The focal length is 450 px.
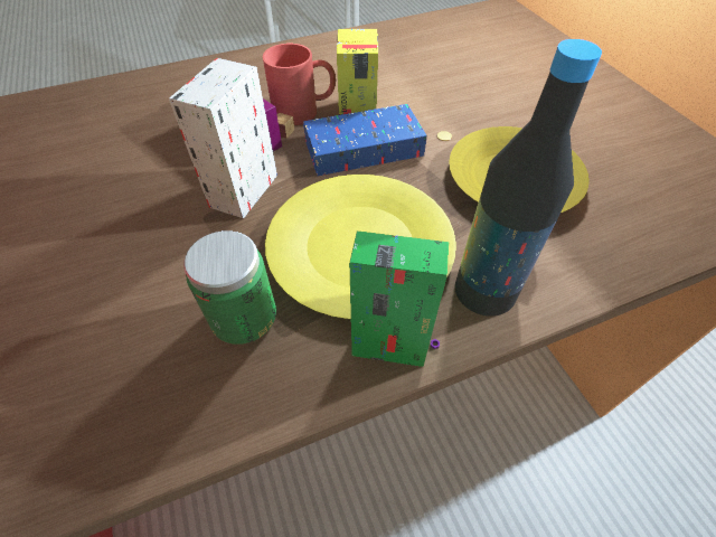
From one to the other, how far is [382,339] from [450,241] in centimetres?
18.9

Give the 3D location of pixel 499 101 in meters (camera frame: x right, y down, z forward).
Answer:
(0.255, -0.301, 0.808)

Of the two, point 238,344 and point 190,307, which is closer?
point 238,344

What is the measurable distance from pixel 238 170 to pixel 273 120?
0.14 metres

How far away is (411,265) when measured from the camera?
36.7 cm

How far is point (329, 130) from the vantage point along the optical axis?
27.26 inches

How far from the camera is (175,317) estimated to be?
53.6 centimetres

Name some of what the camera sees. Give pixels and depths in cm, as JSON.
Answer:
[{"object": "cube", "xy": [285, 124], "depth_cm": 72.6}, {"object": "bottle", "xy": [526, 189], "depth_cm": 38.4}, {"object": "plate", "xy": [330, 227], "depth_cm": 61.7}, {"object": "box", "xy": [395, 295], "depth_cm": 39.6}]

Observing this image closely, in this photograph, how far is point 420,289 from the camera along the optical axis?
38.2cm

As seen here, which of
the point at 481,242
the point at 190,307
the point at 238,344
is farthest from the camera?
the point at 190,307

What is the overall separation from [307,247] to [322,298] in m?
0.09

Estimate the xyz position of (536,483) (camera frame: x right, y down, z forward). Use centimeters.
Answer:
(45.6, 55.0, 114.8)

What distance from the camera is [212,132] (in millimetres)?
523

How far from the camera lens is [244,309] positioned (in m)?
0.46

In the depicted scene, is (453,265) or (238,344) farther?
(453,265)

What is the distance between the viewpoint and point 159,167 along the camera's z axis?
70.2 centimetres

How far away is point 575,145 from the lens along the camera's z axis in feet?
2.40

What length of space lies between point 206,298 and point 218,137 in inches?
7.97
